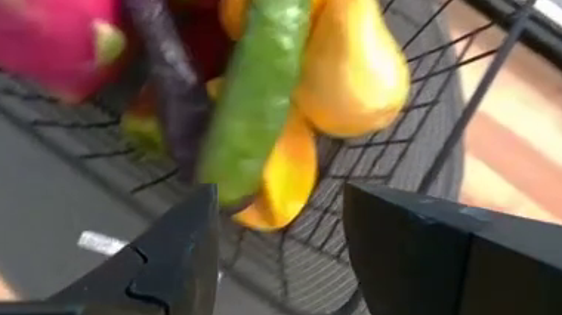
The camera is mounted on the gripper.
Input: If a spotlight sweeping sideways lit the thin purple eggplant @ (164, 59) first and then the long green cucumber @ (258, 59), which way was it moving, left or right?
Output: right
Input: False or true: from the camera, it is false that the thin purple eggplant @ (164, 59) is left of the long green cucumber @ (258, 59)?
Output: false
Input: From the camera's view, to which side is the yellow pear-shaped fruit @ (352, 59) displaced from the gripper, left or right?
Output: right
